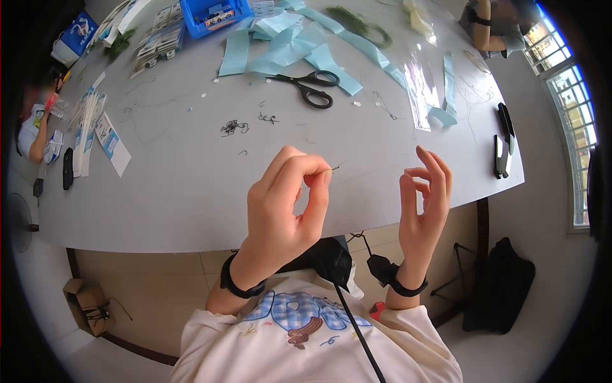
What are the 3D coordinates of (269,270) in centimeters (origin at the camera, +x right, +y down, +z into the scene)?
(-3.8, 8.0, 18.7)

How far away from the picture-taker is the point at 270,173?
0.145 meters

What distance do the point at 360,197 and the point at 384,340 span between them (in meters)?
0.210

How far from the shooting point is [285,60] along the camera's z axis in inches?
10.43

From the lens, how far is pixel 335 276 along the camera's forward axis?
385mm

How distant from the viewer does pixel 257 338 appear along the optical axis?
0.616ft

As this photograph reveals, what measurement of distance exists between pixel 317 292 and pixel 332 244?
5.15 inches

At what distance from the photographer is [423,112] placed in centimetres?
29.4

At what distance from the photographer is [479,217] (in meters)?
1.242

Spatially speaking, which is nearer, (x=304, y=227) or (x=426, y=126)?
(x=304, y=227)

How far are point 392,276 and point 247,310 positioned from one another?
23.4cm

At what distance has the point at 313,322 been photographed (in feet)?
0.754

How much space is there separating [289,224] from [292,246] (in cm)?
2.3

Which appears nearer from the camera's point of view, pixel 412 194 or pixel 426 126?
pixel 412 194

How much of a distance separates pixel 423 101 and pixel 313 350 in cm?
44.6

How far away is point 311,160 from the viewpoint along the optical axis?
144 millimetres

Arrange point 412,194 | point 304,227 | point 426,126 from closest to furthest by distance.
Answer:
point 304,227 < point 412,194 < point 426,126

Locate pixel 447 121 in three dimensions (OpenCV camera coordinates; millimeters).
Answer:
(280, -139, 292)

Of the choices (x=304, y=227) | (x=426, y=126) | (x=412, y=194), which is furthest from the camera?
(x=426, y=126)

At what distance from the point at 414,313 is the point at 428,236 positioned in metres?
0.180

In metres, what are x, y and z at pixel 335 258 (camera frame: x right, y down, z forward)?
(0.066, 0.147, 0.412)

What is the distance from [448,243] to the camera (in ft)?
3.867
